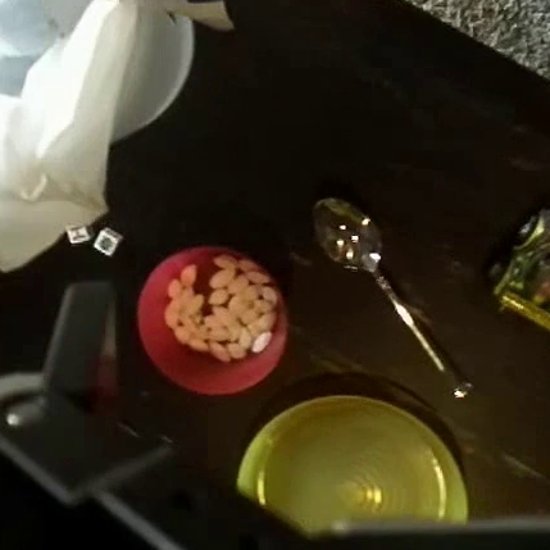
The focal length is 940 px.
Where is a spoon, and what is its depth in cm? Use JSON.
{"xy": [391, 292], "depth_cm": 75.3}
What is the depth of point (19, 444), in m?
0.110
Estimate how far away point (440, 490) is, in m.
0.771
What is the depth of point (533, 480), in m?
0.751
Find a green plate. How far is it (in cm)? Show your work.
Location: (353, 459)
Endpoints: (239, 470), (452, 455)
Size in pixels = √((452 - 239)² + (470 - 455)²) = 214 px
Actual size ≈ 17.9 cm
Distance = focal length × actual size / size in pixels = 940 × 17.9 / 214 = 78.6 cm
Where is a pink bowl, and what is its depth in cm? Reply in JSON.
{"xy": [214, 319], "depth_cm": 79.4}
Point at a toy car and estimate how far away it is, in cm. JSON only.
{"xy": [548, 271], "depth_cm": 70.6}
